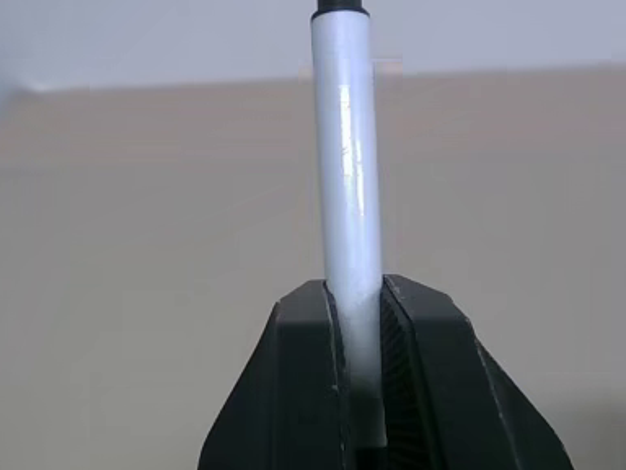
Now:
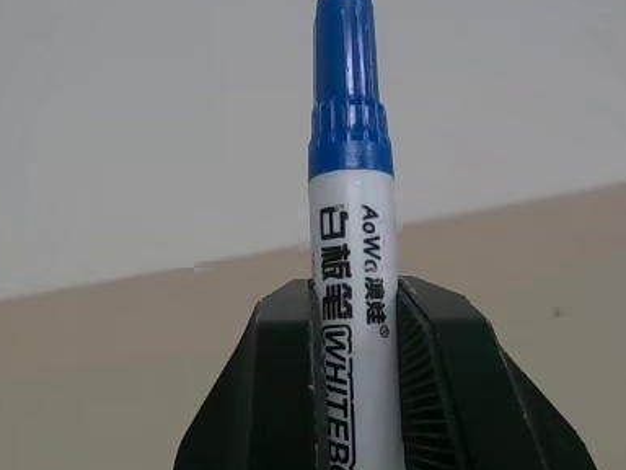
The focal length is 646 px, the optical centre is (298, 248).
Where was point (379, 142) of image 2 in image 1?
moved
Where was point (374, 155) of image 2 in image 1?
moved
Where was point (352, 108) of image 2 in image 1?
moved
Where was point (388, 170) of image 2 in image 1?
moved
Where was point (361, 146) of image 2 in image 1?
moved
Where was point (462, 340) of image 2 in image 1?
on the gripper
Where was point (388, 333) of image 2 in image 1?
moved
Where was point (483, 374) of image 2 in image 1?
on the gripper
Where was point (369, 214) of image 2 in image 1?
moved
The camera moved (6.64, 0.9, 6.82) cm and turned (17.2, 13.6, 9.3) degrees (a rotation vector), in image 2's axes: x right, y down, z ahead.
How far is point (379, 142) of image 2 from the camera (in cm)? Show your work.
Match in image 1: it moved, so can't triangulate
Estimated depth ≈ 10.0 cm
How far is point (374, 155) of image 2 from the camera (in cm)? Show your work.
Match in image 1: it moved, so can't triangulate
Estimated depth ≈ 9.9 cm
